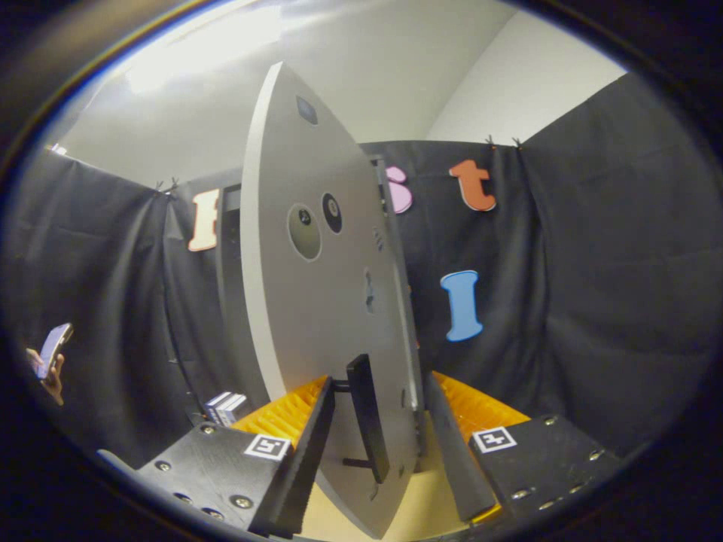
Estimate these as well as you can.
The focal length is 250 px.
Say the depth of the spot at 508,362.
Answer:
88.5cm
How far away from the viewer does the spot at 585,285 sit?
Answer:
67.3cm
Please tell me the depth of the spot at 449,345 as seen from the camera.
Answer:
93.0cm
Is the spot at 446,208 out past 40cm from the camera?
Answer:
Yes
